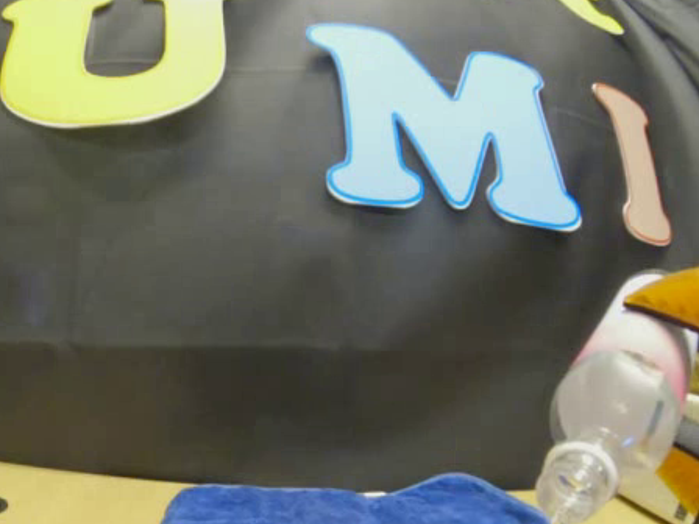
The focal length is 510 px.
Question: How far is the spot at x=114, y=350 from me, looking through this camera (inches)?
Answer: 20

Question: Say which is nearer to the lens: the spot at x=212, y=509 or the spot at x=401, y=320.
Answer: spot at x=212, y=509

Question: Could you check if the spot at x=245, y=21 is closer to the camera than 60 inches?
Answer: yes

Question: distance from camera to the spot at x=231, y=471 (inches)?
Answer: 21

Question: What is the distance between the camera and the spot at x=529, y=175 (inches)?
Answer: 27

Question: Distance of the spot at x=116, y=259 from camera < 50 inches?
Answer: yes

